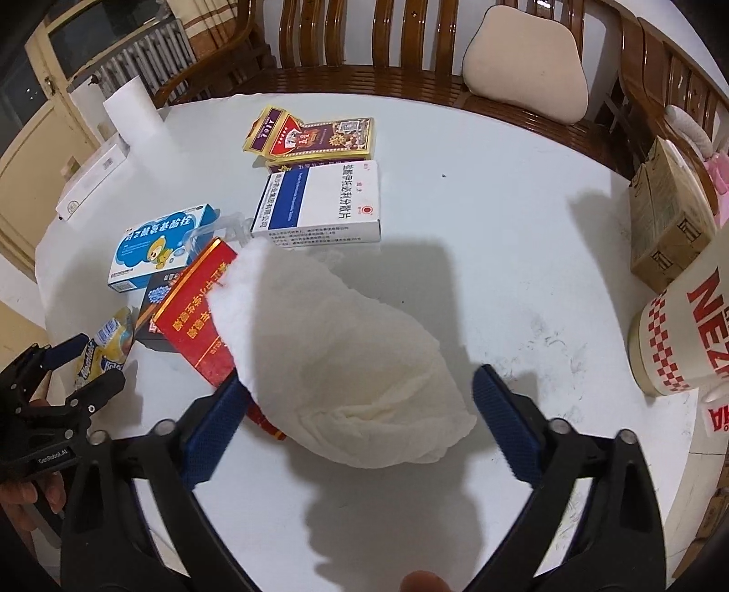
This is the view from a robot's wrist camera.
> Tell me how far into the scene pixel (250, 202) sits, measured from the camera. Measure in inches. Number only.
8.3
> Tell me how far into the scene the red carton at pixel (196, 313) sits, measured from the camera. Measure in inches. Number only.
4.4
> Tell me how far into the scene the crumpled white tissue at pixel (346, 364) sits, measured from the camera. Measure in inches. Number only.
3.9
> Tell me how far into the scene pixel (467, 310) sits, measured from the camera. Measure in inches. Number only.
5.9
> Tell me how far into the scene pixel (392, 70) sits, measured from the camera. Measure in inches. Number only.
31.9
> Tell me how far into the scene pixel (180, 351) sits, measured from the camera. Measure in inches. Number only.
4.2
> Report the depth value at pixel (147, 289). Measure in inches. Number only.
6.0
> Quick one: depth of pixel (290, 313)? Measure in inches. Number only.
3.9
